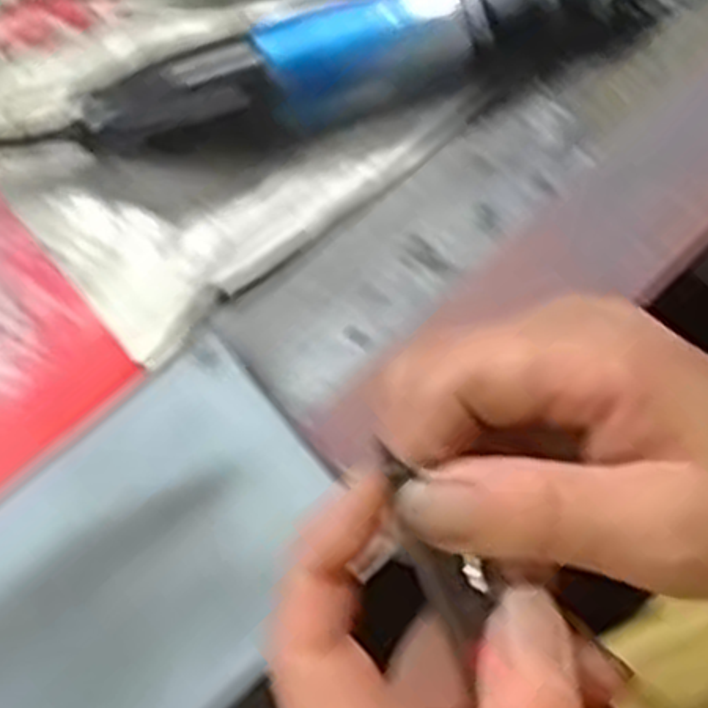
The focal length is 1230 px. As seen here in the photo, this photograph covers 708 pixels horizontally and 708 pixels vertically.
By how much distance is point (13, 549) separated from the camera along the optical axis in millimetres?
406

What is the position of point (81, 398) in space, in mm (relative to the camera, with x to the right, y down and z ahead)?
(-90, 13, 422)

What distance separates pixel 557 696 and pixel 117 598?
0.17 m

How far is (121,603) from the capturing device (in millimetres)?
405

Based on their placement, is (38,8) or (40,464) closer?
(40,464)

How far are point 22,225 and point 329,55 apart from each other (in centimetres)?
12.4

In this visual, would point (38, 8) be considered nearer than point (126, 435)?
No

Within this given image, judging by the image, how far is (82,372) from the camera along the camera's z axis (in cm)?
42.5

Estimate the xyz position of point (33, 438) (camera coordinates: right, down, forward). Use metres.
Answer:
(-0.104, 0.026, 0.419)

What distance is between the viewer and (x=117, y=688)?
0.40 meters

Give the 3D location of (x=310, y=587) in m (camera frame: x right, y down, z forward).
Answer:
(-0.009, 0.050, 0.282)

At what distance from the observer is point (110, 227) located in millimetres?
436

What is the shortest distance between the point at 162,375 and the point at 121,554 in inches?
2.23

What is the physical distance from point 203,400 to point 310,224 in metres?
0.07

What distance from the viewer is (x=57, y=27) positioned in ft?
1.50

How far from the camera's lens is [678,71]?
451 millimetres

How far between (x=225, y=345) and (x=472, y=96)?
0.423 feet

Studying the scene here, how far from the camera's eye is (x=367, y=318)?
42.6cm

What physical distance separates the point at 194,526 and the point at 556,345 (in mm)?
173

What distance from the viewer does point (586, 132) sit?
441mm
